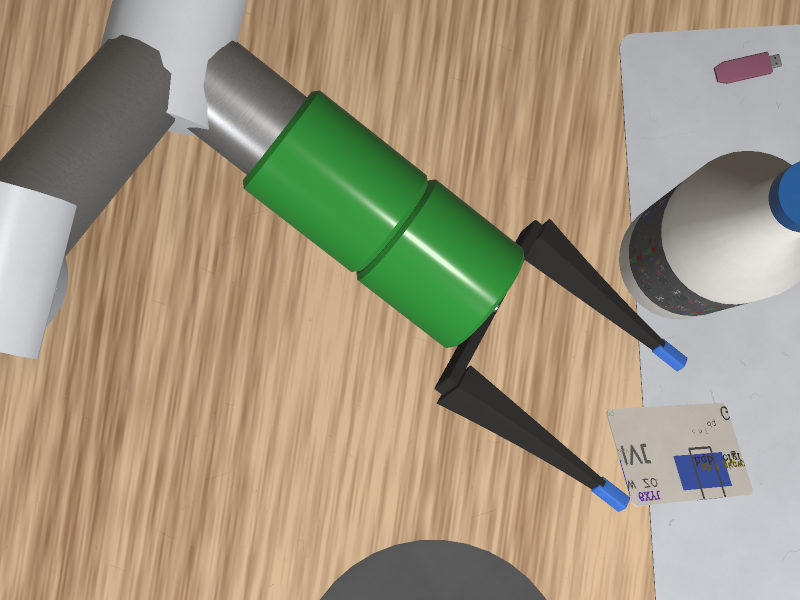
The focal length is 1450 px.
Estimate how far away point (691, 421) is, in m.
0.80
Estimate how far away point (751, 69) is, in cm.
92.1
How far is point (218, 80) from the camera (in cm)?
71.4
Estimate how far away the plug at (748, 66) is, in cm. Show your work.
Real size: about 4.3 cm
Edges: (715, 74), (780, 60)
Size in pixels = sqrt((780 - 715)^2 + (74 - 60)^2) = 66 px
Depth = focal length * real size / size in pixels = 1450 * 4.3 / 66 = 94.5 cm
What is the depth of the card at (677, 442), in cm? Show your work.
Real size: about 5.4 cm
Edges: (674, 405), (684, 501)
Size in pixels = sqrt((684 - 674)^2 + (501 - 405)^2) = 97 px
Depth = focal length * real size / size in pixels = 1450 * 5.4 / 97 = 80.7 cm
